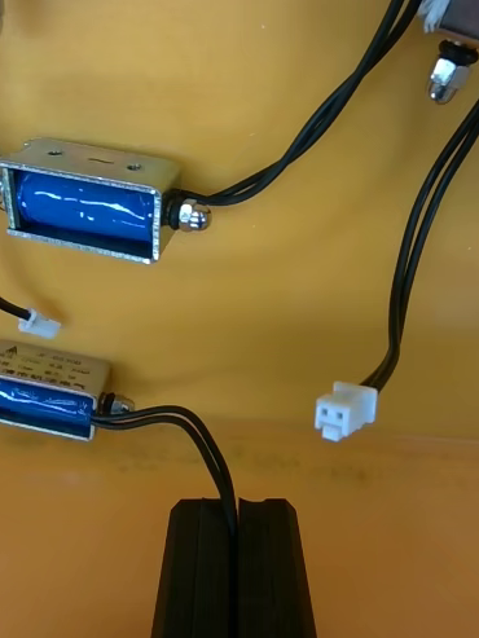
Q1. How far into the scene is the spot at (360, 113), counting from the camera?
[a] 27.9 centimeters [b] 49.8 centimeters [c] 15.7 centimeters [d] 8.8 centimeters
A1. d

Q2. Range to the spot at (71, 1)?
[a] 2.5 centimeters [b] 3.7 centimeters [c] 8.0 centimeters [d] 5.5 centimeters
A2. c

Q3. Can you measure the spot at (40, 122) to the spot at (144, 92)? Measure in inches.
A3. 0.9 inches

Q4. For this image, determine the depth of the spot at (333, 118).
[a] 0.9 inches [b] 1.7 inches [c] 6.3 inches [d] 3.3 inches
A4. d

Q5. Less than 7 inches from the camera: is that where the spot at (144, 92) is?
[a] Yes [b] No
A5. a

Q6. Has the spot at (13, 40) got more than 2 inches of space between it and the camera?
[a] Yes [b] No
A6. a

